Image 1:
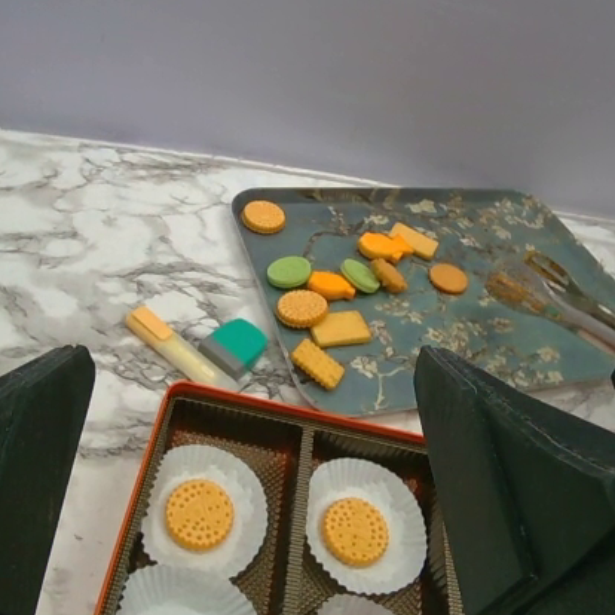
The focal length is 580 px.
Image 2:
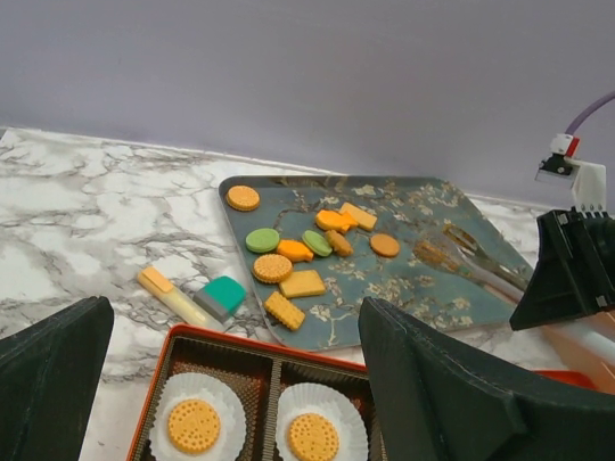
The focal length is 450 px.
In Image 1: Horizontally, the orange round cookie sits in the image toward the left.
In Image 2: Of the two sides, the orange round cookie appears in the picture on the left.
